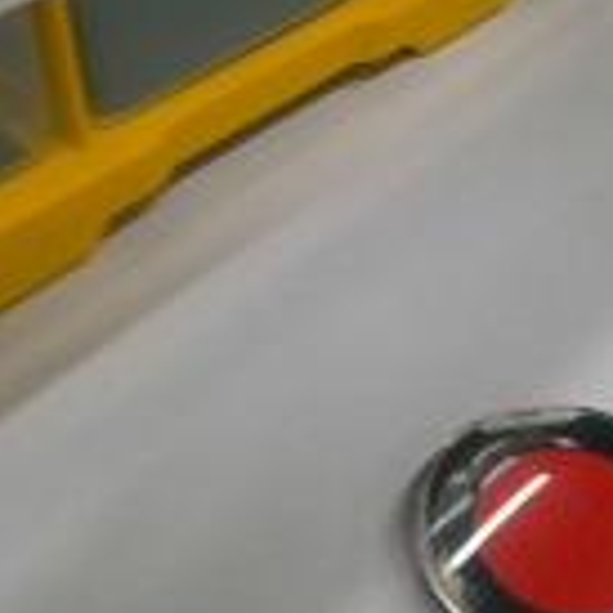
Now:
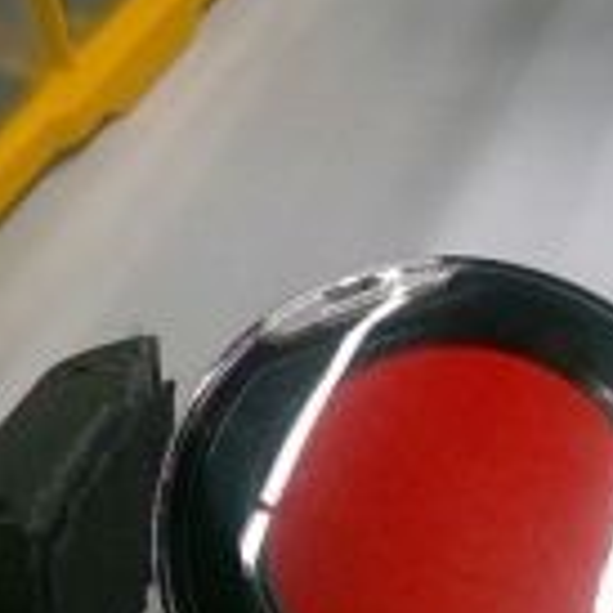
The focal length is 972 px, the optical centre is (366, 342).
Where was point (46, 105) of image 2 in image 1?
[356, 11]
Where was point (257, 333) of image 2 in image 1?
moved
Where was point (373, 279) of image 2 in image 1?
moved
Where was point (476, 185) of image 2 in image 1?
out of view
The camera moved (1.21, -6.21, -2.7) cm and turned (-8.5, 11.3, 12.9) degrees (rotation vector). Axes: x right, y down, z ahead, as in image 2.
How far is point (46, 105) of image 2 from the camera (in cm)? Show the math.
Same point in image 1: (356, 11)
Lens distortion: small
Without the rotation = (356, 11) rotated by (8.5, -11.3, -12.9) degrees = (56, -138)
Parallax in y = -138 − 105 = -243 px
Pixels from centre = -138 − 342 = -480 px
Depth = (focal length × move down − pixels from centre × move ahead) / parallax = (972 × (-6.21) − (-480) × (-2.7)) / (-243) = (-6036.12 − 1296) / (-243) = -7332.12 / (-243) = 30.2 cm
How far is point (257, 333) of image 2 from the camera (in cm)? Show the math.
Same point in image 1: it moved, so can't triangulate
Depth ≈ 8.9 cm
